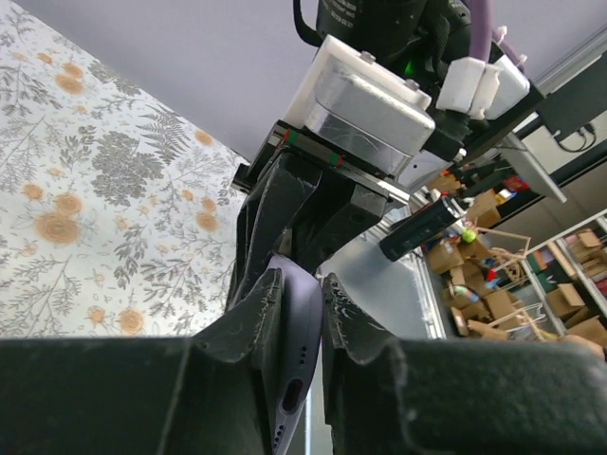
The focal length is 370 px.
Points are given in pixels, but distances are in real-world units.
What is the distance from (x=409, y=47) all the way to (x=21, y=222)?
439 millimetres

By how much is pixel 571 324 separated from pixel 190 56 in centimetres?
386.0

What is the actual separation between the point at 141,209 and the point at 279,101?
0.386 meters

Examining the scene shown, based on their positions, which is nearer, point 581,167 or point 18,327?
point 18,327

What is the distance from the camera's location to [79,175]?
1.635 ft

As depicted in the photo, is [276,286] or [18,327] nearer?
[276,286]

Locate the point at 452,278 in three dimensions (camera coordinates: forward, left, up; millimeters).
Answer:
(3280, -1317, -421)

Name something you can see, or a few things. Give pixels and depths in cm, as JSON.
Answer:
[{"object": "case", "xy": [299, 352], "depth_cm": 12.0}]

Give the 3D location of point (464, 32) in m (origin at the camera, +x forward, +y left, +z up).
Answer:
(0.237, -0.103, 0.128)

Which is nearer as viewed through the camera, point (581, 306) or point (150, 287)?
point (150, 287)

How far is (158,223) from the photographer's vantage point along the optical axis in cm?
54.4

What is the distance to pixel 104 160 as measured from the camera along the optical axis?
21.32 inches

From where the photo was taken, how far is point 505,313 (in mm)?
3185

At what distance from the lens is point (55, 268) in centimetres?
41.0

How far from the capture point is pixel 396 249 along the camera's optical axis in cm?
96.1

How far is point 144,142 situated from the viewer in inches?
24.39

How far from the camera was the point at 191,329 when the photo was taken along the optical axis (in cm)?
48.1

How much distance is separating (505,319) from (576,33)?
294.4cm
